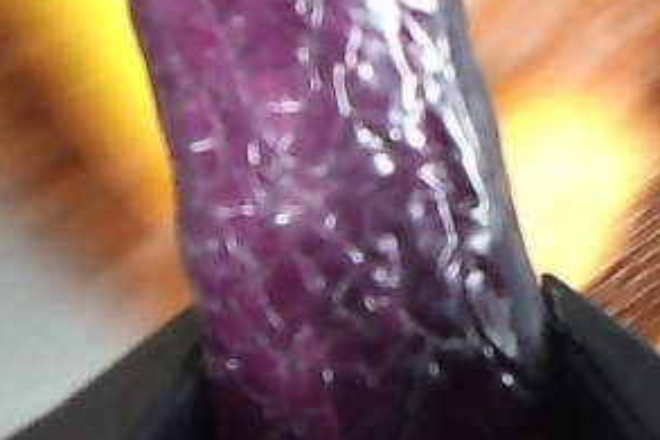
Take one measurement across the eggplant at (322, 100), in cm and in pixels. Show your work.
True span ≈ 3.1 cm
Edge pixels: (168, 133), (473, 69)
Apparent span = √((473 − 168)² + (133 − 69)²) = 312 px
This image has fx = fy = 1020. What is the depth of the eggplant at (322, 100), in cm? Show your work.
Depth = focal length × true span / apparent span = 1020 × 3.1 / 312 = 10.1 cm
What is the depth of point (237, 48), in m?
0.099
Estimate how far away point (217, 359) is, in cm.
10.4
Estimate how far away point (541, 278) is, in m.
0.128
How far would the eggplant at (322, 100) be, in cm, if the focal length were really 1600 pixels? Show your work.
Depth = focal length × true span / apparent span = 1600 × 3.1 / 312 = 15.9 cm
